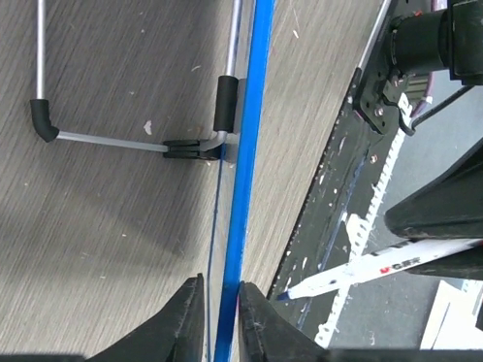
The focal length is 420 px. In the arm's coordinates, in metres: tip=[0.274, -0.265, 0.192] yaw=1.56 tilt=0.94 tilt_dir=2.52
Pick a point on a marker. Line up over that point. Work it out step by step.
Marker: at (412, 252)
Spot straight below the gripper: (62, 232)
Offset right in the image ≈ 0.061 m
Offset up in the image ≈ 0.011 m, after correcting for the viewing angle (in raw pixels, the point is below the landing spot)
Image right, in the arm's axes = (cos(yaw), sin(yaw)) = (cos(1.56), sin(1.56)) = (0.011, 1.000)
Image up, in the arm's axes = (-sin(yaw), cos(yaw)) = (-1.000, 0.011)
Move = offset right * image right + offset up * image up = 0.061 * (0.011, 1.000) + 0.011 * (-1.000, 0.011) = (-0.010, 0.061) m
New position = tip + move = (0.274, -0.265) + (-0.010, 0.061) = (0.264, -0.204) m
Length of the move = sqrt((-0.010)^2 + 0.061^2) = 0.062 m
Lined up before the move (within 0.02 m)? 0.062 >= 0.02, so no
